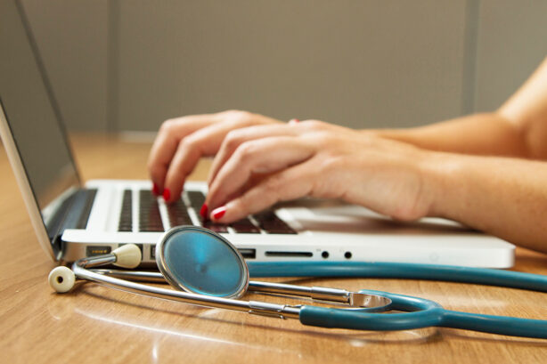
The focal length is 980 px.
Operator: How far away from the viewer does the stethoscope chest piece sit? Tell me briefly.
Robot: Looks like 45.6 centimeters.
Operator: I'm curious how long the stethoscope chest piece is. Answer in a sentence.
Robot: That's around 4.6 centimeters.
